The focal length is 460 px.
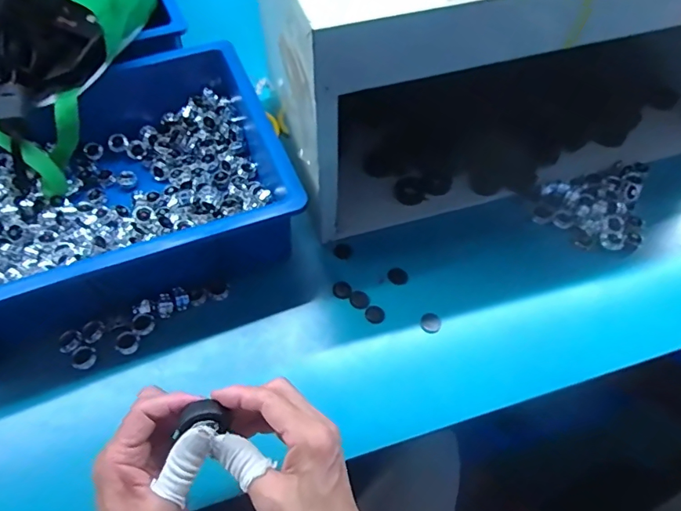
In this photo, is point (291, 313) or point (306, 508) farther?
point (291, 313)

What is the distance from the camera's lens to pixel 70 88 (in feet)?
1.696

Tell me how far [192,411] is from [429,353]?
25.7cm

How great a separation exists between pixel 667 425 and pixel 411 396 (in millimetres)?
703

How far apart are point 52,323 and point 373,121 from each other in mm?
439

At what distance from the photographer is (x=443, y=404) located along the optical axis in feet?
1.505

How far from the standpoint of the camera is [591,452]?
94.2 centimetres

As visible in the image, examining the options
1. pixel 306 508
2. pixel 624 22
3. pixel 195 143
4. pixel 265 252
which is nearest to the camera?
pixel 306 508

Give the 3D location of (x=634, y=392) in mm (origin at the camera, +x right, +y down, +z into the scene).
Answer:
(570, 266, 917)

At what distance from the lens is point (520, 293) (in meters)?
0.532

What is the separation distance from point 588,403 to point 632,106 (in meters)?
0.605

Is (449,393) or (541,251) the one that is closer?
(449,393)

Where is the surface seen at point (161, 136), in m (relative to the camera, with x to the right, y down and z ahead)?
(-0.251, -0.166, 0.623)

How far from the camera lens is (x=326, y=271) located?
1.852ft

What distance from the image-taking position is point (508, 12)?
0.375 m

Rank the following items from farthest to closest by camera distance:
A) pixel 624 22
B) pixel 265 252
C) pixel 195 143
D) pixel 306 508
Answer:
pixel 195 143 > pixel 265 252 > pixel 624 22 > pixel 306 508

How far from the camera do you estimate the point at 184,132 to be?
24.29 inches

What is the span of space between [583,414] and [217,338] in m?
0.818

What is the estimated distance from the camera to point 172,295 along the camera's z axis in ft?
1.615

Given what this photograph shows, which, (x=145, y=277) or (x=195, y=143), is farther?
(x=195, y=143)

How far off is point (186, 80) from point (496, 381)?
1.742 feet

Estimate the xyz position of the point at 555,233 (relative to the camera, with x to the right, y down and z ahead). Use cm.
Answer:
(26.3, -2.6, 57.3)

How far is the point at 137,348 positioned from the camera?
470mm
